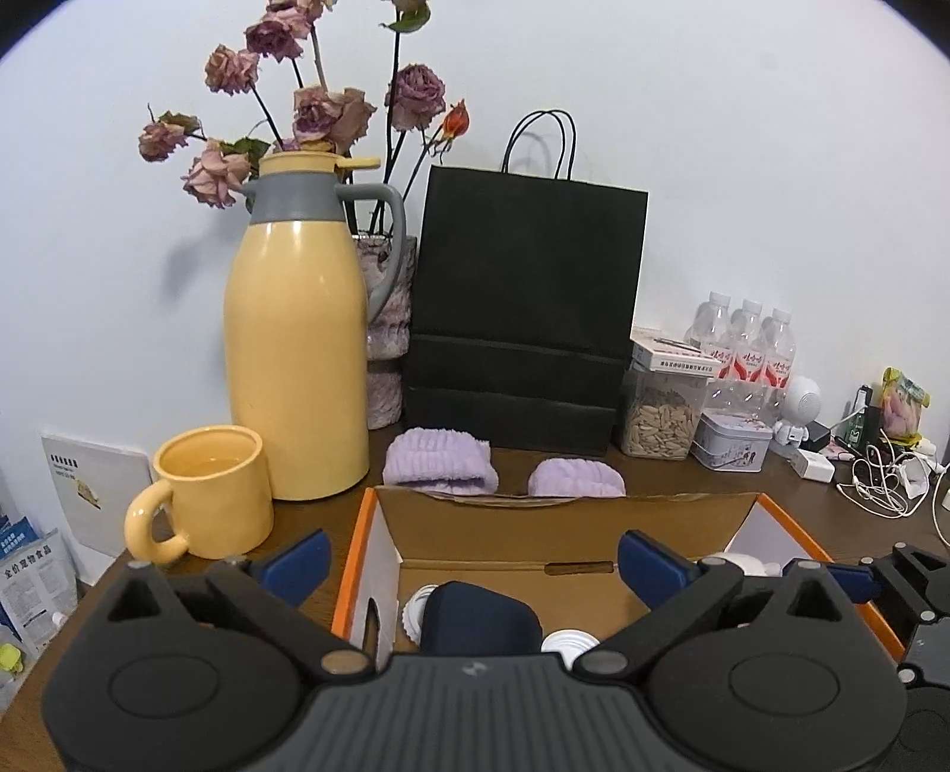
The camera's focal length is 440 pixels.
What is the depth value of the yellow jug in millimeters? Judging by eye, the yellow jug is 331 mm from the camera.
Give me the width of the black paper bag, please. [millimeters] The true width of the black paper bag is 253 mm.
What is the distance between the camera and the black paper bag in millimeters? The black paper bag sits 470 mm from the camera.
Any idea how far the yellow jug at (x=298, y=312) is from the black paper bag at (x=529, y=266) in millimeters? The estimated distance from the black paper bag at (x=529, y=266) to the yellow jug at (x=298, y=312) is 262 mm.
